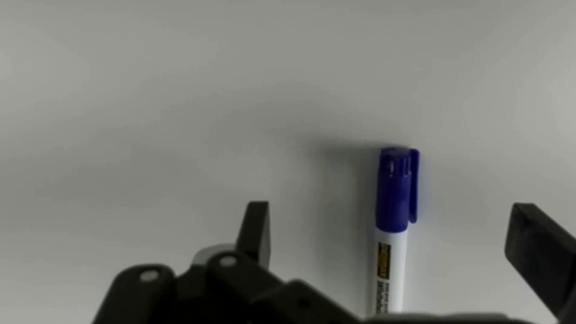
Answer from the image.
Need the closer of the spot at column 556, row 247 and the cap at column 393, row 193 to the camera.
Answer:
the spot at column 556, row 247
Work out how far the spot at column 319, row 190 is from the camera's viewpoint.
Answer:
21.8 centimeters
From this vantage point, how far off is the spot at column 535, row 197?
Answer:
20.9 centimeters
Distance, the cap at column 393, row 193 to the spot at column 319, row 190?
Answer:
3.7 centimeters
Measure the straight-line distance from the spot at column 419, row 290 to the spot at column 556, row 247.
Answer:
11.7 centimeters
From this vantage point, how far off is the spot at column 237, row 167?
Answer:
21.8 centimeters
